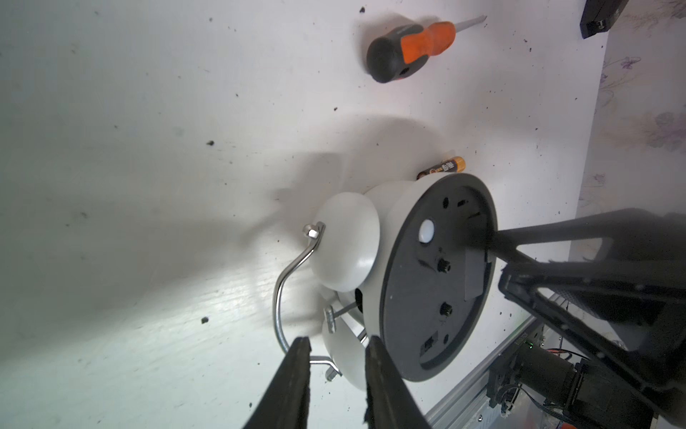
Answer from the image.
Range to the point at x=124, y=103? [centimeters]
Answer: 9.1 cm
Compute the depth of the point at x=68, y=154 in camera coordinates. [centimeters]
Answer: 8.5 cm
How far from the camera would you say the point at x=75, y=180 is? [centimeters]
Answer: 8.7 cm
Distance of the point at x=135, y=381 from the lens? [centimeters]
Answer: 10.7 cm
